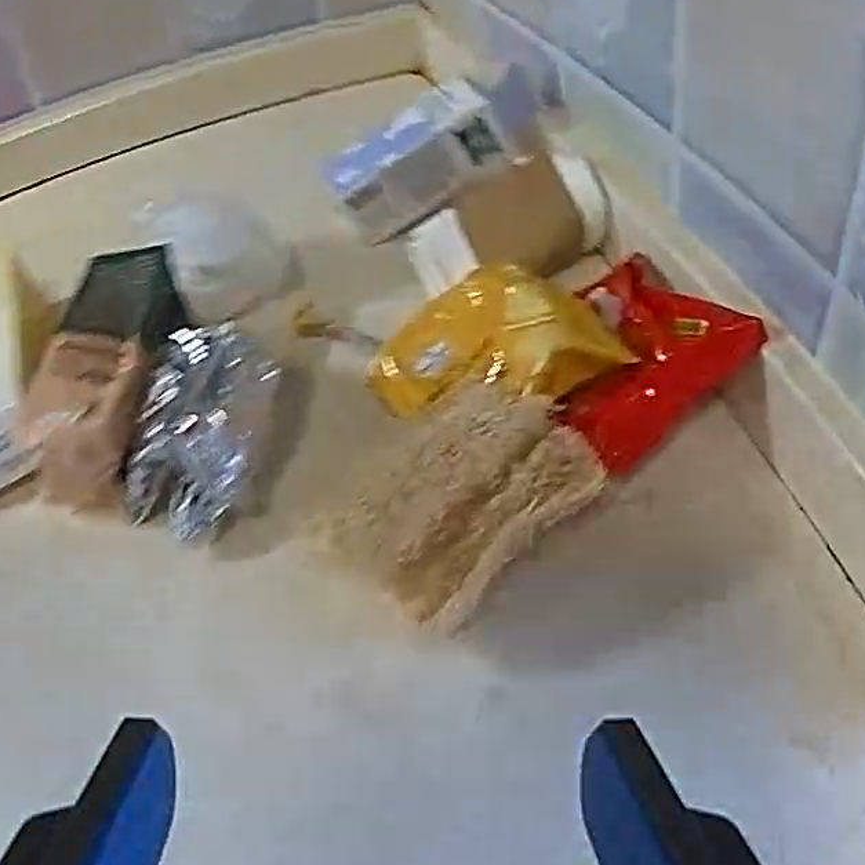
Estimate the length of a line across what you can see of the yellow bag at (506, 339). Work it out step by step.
True span: about 8.1 cm
Edge pixels: (384, 404), (581, 300)
Span in the image = sqrt((581 - 384)^2 + (404 - 300)^2) = 223 px
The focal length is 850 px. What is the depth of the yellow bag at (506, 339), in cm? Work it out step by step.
Distance = focal length * true span / span in the image = 850 * 8.1 / 223 = 30.9 cm
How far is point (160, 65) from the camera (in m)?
0.483
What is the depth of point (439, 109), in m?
0.363
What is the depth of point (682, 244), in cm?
30.3
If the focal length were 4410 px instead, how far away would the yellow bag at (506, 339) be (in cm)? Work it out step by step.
Distance = focal length * true span / span in the image = 4410 * 8.1 / 223 = 160.2 cm
